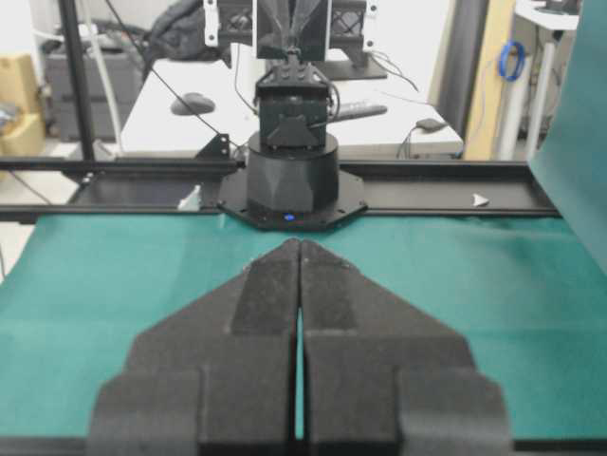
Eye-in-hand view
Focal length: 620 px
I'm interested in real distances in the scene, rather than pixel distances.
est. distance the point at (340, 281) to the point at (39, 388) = 19 in
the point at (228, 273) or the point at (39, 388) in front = the point at (39, 388)
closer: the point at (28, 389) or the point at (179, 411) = the point at (179, 411)
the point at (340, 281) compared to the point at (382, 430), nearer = the point at (382, 430)
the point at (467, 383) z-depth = 3 in
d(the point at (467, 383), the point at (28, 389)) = 21 in
